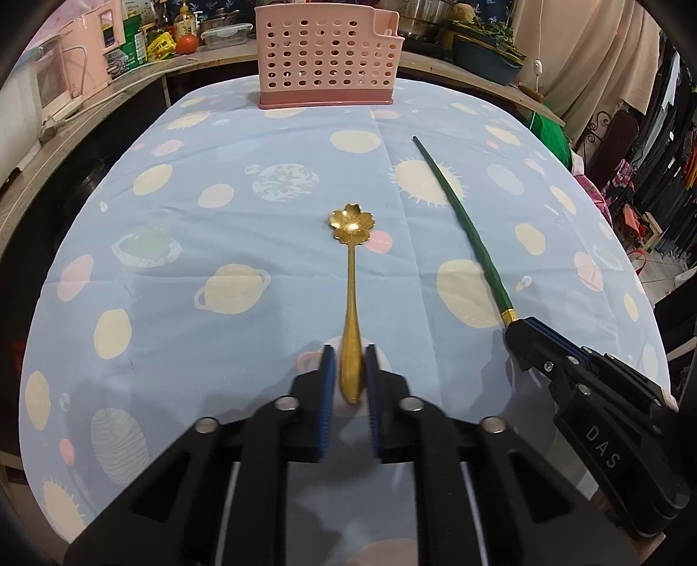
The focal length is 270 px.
> In this image, which is closer: the point at (440, 284) or the point at (245, 139)?
The point at (440, 284)
> Is the point at (356, 132) or is the point at (141, 382) the farther one from the camera?
The point at (356, 132)
> What's the camera's distance to the gold spoon (centimeters)? Round it. Write numbers in words.
Fifteen centimetres
> Locate the blue spotted tablecloth with one point.
(174, 270)
> Camera distance of the chopstick (centimeters)? Round it. Write numbers in words.
Nineteen centimetres
> Is a pink perforated utensil basket in the frame?
Yes
